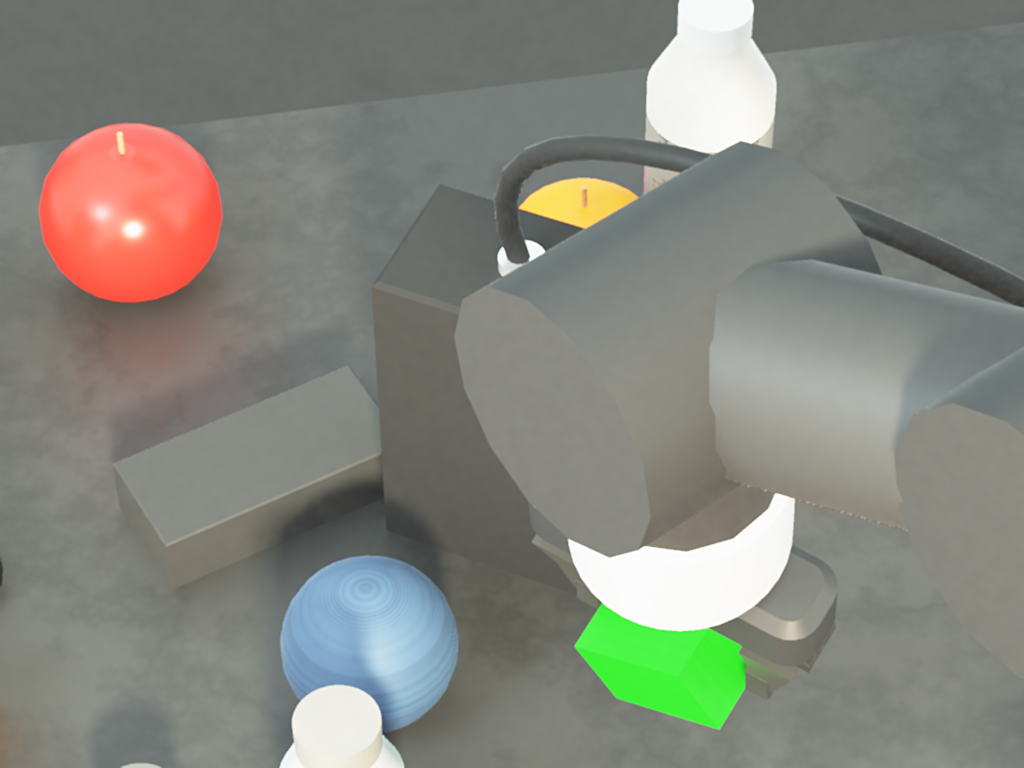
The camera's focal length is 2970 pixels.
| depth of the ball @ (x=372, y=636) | 108.5 cm |
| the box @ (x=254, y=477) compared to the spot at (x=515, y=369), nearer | The spot at (x=515, y=369) |
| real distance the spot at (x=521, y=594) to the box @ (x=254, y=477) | 11.6 cm |
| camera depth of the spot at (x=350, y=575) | 109.9 cm |
